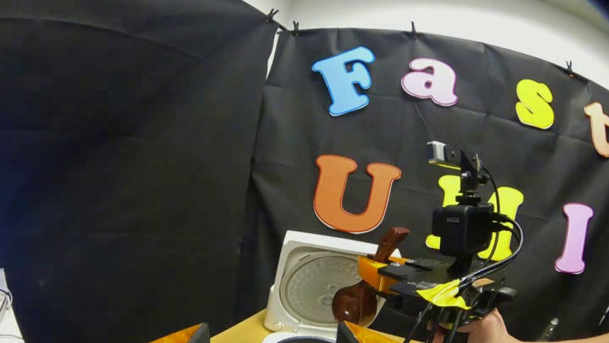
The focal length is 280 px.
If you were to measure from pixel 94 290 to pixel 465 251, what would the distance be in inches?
33.77

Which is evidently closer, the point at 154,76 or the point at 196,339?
the point at 196,339

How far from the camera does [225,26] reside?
870 mm

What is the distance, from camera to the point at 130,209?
0.645 meters

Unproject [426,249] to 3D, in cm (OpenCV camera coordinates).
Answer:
(41.5, 27.9, 81.2)

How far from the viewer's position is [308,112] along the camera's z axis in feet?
3.438

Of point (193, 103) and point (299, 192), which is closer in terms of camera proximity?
point (193, 103)

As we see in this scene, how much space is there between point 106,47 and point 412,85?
1.022 m

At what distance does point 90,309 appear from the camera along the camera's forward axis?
499 mm

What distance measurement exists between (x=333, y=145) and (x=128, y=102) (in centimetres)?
70.7

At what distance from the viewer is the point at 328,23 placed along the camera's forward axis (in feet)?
3.695

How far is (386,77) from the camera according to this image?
0.988 m

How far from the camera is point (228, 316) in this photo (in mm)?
934

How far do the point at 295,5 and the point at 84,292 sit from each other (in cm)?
166.2

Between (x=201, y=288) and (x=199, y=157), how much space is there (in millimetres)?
527

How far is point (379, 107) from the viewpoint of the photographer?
978mm

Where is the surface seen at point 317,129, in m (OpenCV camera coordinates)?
(0.050, -0.182, 1.028)

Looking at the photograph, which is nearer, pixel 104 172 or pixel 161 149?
pixel 104 172

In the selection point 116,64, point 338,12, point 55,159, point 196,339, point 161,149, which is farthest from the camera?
point 338,12

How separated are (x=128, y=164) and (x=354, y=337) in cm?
74.6

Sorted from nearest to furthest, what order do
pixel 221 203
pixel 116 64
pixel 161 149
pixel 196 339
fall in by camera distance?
pixel 196 339, pixel 116 64, pixel 161 149, pixel 221 203

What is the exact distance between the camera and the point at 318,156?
3.295 ft

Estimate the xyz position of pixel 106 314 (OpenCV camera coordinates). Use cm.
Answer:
(-58.7, 45.6, 53.8)
